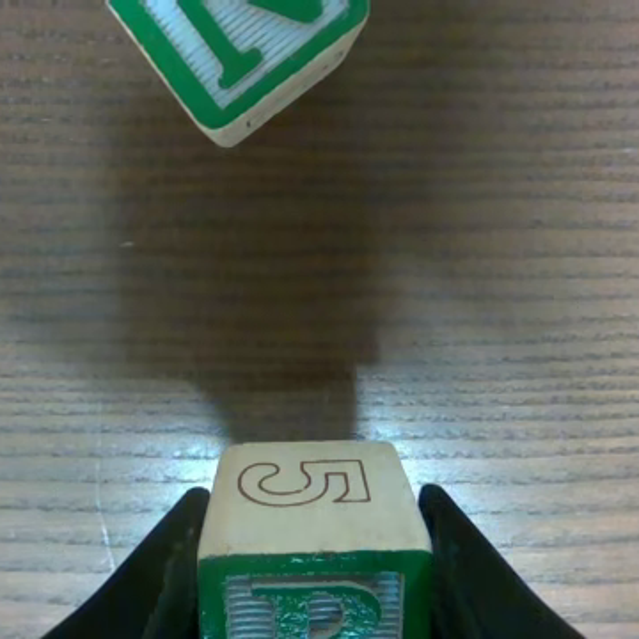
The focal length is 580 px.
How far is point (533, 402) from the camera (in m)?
0.126
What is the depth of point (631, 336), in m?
0.124
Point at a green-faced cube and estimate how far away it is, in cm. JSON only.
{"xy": [313, 551], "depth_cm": 7.2}
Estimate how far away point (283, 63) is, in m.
0.080
